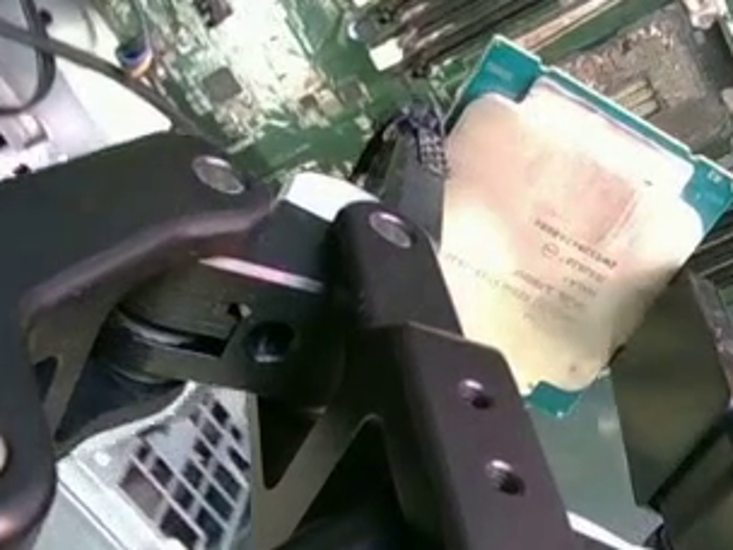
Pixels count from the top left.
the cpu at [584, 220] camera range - 15.0cm.
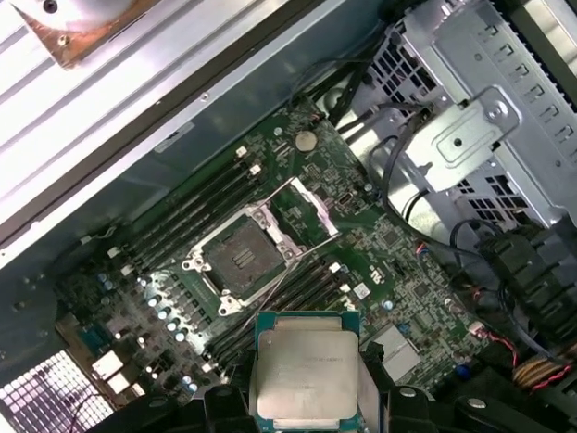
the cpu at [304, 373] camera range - 15.3cm.
